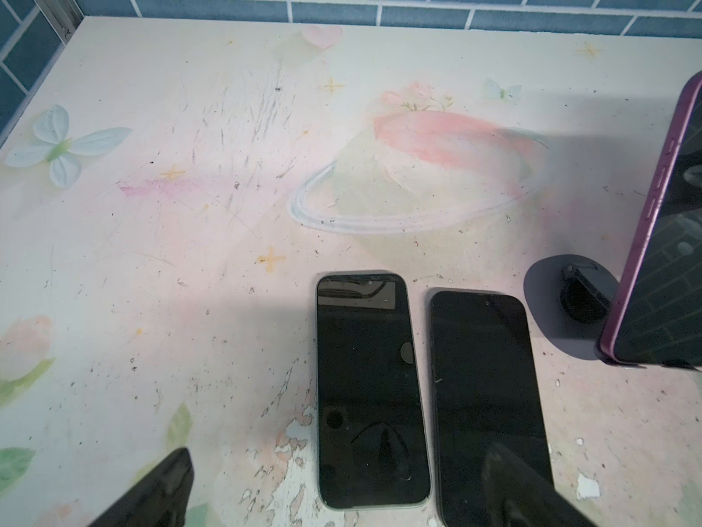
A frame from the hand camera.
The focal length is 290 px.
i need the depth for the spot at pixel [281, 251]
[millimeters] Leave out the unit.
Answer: 257
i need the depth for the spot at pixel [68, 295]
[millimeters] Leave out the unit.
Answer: 230
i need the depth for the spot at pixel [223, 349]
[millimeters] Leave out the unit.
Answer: 216
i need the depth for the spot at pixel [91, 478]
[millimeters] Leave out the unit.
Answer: 173
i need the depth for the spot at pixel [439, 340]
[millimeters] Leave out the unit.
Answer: 224
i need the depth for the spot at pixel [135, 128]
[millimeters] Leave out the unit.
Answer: 319
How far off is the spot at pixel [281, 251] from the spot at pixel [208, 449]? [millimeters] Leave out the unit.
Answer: 148
